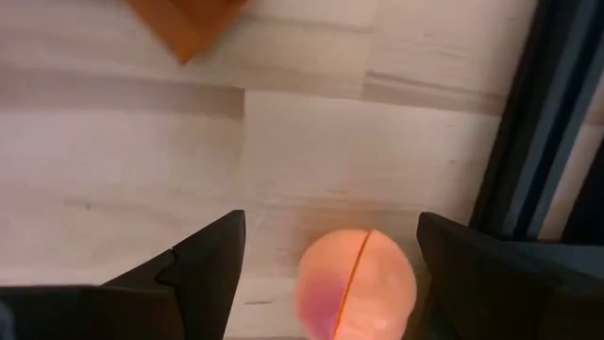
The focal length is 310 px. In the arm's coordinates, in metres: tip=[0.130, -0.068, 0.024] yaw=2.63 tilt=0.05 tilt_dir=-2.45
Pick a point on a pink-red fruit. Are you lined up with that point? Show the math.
Pink-red fruit: pixel (358, 282)
Spot straight below the gripper: (318, 181)
Offset right in the image ≈ 0.015 m
Offset up in the image ≈ -0.033 m
Image right, in the arm's axes = (cos(yaw), sin(yaw)) = (cos(2.63), sin(2.63)) = (-0.872, 0.490)
Image up, in the arm's axes = (-sin(yaw), cos(yaw)) = (-0.490, -0.872)
Move = offset right × image right + offset up × image up = 0.015 × (-0.872, 0.490) + (-0.033) × (-0.490, -0.872) = (0.003, 0.036) m
Target = tip + move = (0.130, -0.068) + (0.003, 0.036) = (0.133, -0.032) m
Length of the move = √(0.003² + 0.036²) = 0.036 m
Lined up (within 0.02 m)? 0.036 ≥ 0.02, so no
